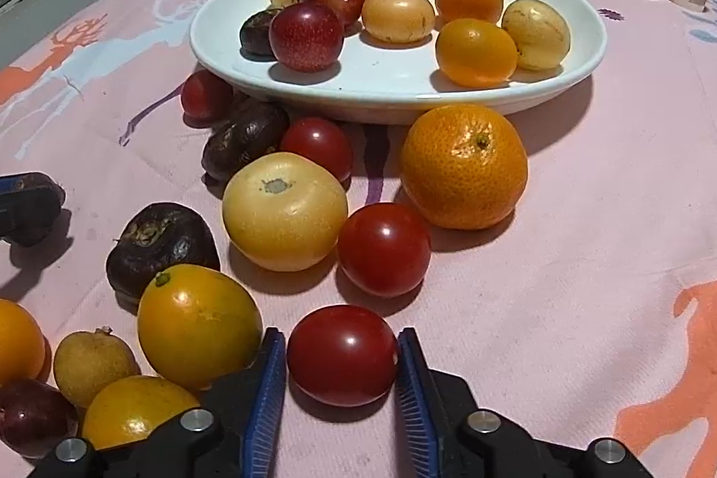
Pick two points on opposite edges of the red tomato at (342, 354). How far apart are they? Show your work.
True size ≈ 2.8 cm
Edge pixels: (342, 304), (342, 408)
Size in the image = 408 − 304 = 104 px
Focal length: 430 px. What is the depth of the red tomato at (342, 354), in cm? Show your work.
Depth = focal length × true size ÷ size in the image = 430 × 2.8 ÷ 104 = 11.6 cm
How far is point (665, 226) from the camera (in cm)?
14.3
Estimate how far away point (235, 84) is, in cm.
18.0
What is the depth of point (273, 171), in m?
0.142
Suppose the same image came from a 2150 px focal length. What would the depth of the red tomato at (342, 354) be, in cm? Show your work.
Depth = focal length × true size ÷ size in the image = 2150 × 2.8 ÷ 104 = 57.9 cm
